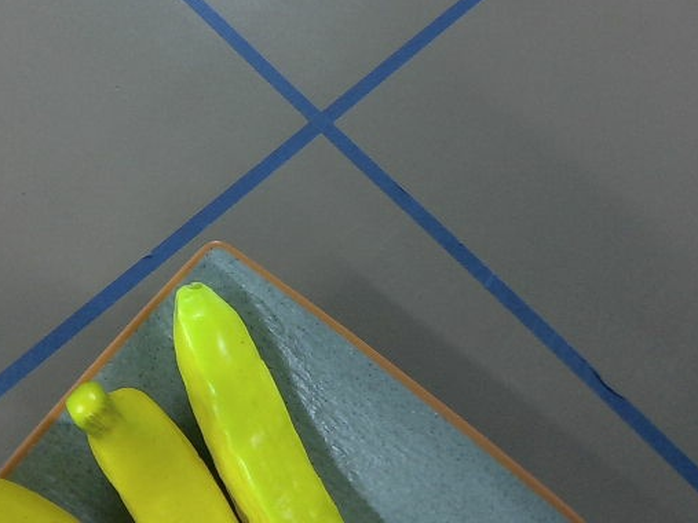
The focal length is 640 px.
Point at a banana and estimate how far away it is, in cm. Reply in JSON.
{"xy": [262, 461], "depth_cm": 25.2}
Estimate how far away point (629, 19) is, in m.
0.441
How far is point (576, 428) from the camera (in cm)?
34.0
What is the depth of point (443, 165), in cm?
39.5
